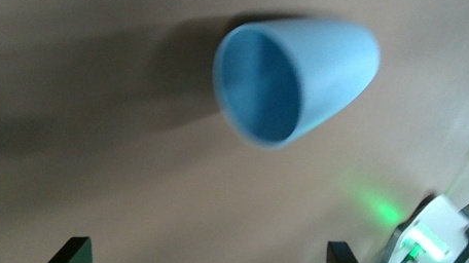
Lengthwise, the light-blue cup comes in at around 11.5 cm.
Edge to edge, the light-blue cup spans 7.7 cm.
